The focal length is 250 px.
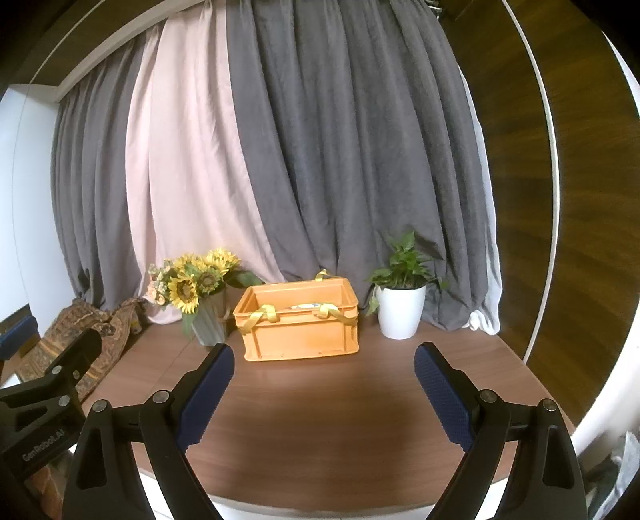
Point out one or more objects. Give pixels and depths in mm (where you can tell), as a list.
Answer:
- crate (298, 324): 552 mm
- dark wood wall panel (565, 180)

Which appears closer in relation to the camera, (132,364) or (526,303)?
(526,303)

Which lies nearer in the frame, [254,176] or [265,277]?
[254,176]

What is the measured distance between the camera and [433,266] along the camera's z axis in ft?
2.161

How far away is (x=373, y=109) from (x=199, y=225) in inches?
24.60

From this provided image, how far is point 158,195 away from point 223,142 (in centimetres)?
26.7

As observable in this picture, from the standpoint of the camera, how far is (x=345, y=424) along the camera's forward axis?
38.6 cm

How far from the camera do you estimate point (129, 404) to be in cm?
39.2

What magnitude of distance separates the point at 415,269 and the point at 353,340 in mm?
226

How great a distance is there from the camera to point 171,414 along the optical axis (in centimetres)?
5.9

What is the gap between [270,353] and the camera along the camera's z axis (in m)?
0.580

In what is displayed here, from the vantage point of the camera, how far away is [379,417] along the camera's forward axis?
392 mm

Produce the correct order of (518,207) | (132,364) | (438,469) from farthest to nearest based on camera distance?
(132,364), (518,207), (438,469)

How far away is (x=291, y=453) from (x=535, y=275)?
615mm

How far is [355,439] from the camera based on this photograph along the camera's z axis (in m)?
0.350

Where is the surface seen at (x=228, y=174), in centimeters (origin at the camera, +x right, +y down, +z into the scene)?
(-27.9, -29.7, 64.3)

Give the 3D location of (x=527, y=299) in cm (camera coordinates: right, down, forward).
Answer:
(48.6, 5.7, 44.0)

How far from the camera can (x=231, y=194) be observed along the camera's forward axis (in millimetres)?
653
